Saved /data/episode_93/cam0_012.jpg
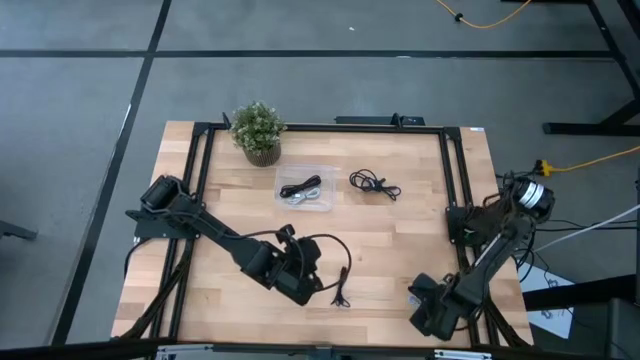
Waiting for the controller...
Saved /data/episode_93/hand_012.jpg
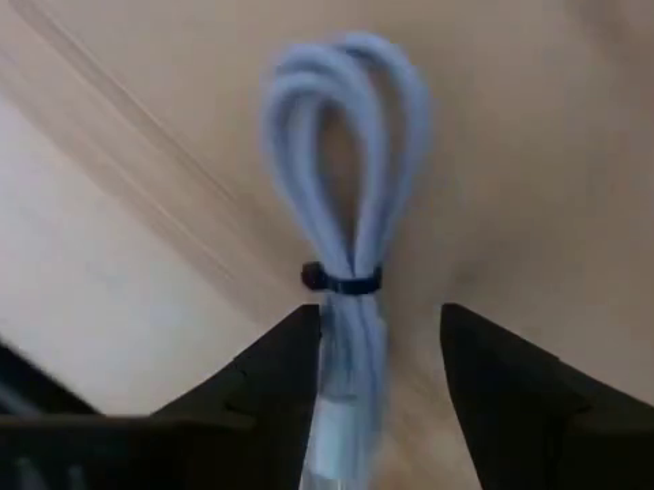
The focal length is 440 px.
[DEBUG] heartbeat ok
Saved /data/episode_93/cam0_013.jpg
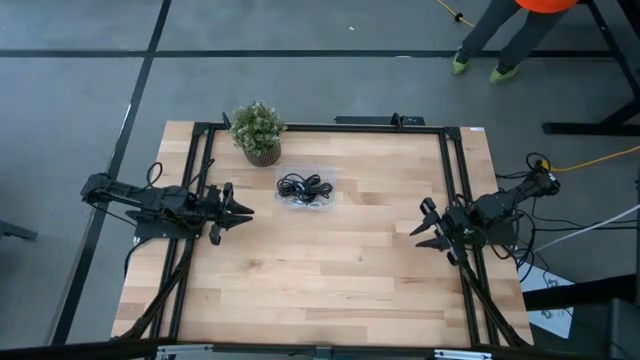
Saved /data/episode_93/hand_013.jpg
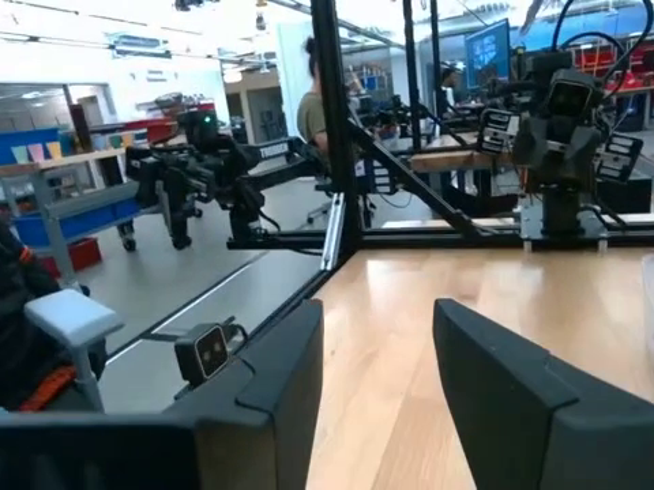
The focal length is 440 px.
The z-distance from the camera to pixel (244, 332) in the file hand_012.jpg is 4.9 in.
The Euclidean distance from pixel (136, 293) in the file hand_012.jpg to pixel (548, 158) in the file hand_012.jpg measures 4.4 in.
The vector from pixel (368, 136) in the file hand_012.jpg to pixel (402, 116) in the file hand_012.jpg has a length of 0.4 in.
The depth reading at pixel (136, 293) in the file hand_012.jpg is 4.9 in.
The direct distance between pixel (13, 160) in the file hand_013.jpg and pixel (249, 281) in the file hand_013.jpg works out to 80.5 in.
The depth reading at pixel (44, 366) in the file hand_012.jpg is 5.6 in.
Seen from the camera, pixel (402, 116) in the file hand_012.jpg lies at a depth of 3.8 in.
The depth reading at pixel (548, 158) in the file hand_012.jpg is 3.8 in.
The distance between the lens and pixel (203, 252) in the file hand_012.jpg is 4.6 in.
